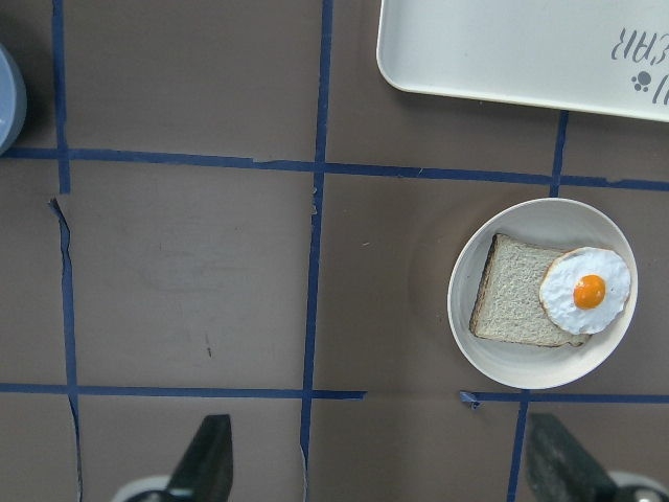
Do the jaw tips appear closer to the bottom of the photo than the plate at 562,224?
Yes.

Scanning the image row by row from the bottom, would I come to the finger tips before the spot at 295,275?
Yes.

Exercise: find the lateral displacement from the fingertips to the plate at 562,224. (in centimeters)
Maybe 21.4cm to the right.

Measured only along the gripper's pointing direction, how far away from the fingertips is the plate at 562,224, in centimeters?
Approx. 34.2cm.

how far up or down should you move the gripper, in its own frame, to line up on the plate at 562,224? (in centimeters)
You'd move 4.9cm up.

